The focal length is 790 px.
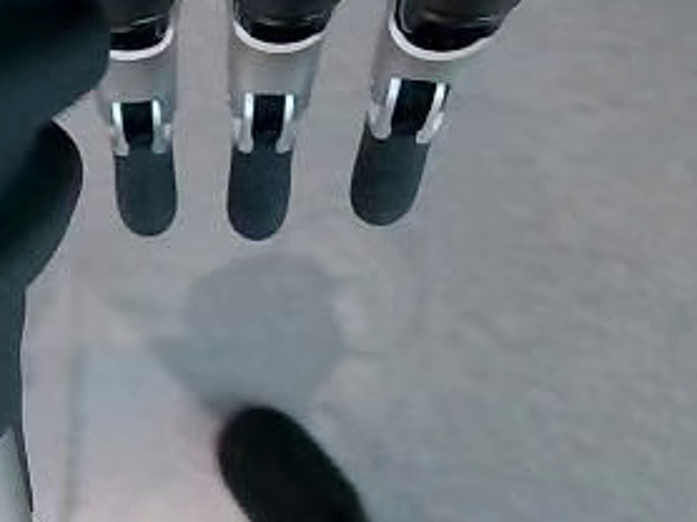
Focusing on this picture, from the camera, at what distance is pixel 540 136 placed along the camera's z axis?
1.925 ft

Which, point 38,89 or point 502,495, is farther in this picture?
point 502,495

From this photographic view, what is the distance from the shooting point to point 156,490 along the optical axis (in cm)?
54.8

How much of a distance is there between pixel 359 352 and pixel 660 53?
26.7 centimetres

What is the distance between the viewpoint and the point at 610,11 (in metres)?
0.596

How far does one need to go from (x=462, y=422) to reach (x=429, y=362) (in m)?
0.047

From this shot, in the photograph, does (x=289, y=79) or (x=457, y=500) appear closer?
(x=289, y=79)

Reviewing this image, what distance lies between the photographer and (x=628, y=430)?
1.885 ft

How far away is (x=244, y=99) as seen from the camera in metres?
0.181

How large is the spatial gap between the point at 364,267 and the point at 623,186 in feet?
0.561

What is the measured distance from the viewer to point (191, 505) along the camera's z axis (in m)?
0.549

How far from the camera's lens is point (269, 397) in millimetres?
561

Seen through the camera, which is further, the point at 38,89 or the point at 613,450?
the point at 613,450

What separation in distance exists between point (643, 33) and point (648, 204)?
0.109 meters

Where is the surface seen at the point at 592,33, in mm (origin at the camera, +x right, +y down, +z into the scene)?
(151, -142, 594)

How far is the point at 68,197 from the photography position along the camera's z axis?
0.090 metres

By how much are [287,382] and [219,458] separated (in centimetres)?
7.2

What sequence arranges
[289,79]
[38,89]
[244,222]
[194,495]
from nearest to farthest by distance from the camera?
1. [38,89]
2. [289,79]
3. [244,222]
4. [194,495]

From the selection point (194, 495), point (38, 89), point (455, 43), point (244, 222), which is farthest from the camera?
point (194, 495)

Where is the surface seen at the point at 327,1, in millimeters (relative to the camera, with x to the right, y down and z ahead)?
(-5, -46, 155)

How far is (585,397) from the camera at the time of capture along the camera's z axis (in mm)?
575

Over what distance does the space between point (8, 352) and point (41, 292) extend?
1.615ft

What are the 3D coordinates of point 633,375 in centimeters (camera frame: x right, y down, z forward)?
(18.5, 7.9, 57.8)
